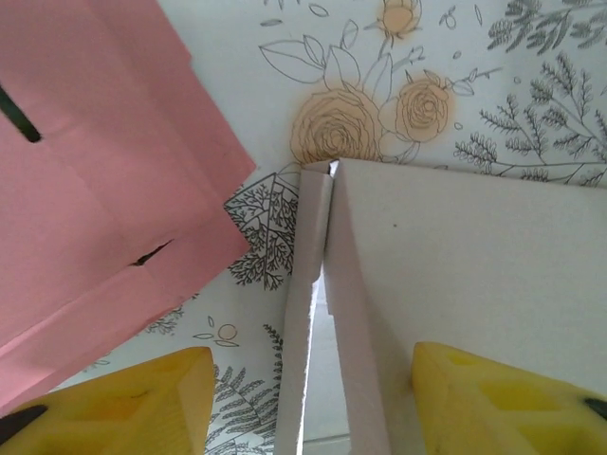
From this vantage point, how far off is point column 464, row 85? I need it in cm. Approx. 16.3 cm.
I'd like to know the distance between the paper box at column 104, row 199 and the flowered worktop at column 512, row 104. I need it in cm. Approx. 17.7 cm.
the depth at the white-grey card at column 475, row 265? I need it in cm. Approx. 12.6 cm.
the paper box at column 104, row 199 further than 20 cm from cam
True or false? False.
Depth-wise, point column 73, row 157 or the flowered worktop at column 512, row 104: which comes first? Point column 73, row 157.
